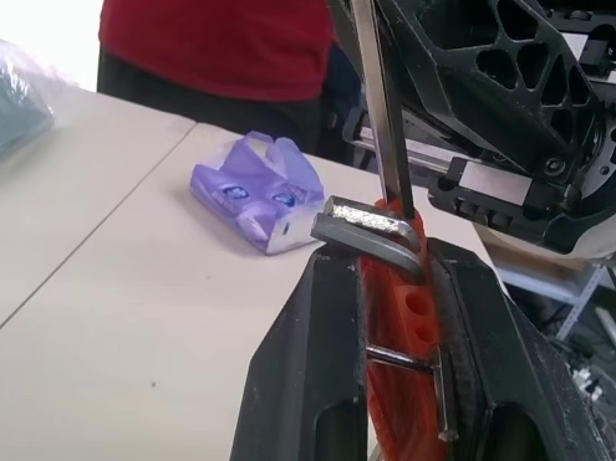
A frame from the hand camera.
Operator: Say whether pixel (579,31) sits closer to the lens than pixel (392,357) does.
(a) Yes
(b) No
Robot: b
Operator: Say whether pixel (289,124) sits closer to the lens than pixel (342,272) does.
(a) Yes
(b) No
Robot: b
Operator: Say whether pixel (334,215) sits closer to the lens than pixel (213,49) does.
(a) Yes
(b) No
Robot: a
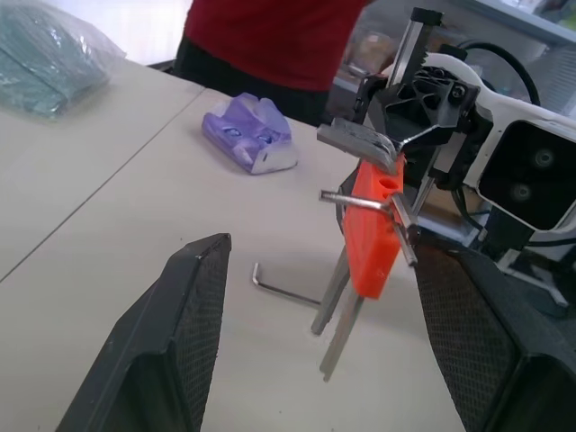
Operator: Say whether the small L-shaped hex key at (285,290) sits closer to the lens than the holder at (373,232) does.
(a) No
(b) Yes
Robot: a
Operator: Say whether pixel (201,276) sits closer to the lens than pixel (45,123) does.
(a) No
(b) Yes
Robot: b
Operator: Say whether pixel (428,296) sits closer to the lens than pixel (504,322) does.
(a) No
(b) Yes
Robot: a
